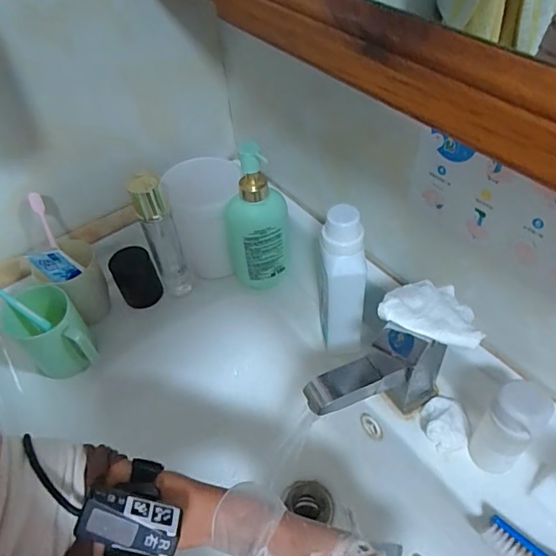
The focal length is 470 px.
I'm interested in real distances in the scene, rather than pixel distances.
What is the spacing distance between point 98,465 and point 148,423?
0.974ft

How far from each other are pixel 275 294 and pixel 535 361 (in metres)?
0.35

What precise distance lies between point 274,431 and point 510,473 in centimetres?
30.7

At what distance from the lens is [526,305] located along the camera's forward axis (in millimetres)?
444

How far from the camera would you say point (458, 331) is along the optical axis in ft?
1.32

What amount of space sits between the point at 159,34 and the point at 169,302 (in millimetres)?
372

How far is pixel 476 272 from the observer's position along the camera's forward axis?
1.565 feet

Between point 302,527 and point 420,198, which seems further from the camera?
point 420,198

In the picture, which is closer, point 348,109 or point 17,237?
point 17,237

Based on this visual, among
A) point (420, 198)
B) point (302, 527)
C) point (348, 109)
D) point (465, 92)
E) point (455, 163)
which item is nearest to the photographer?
point (465, 92)

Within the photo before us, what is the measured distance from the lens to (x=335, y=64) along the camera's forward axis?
0.30 m

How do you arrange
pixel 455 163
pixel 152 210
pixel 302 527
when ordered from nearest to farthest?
pixel 302 527 → pixel 455 163 → pixel 152 210

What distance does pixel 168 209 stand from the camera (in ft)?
1.88

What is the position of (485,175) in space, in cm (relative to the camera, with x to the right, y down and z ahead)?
(18.2, -9.0, 40.8)

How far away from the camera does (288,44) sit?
0.32m

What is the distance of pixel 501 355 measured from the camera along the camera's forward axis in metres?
0.50

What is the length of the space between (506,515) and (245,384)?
13.98 inches

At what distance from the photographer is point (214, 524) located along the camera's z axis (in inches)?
14.69

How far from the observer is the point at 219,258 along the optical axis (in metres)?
0.69

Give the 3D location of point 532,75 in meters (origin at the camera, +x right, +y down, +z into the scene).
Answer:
(0.110, -0.088, 0.201)

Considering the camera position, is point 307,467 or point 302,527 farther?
point 307,467

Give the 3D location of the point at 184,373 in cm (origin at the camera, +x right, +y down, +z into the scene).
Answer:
(-13.4, 13.6, 66.2)

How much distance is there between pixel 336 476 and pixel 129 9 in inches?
26.65
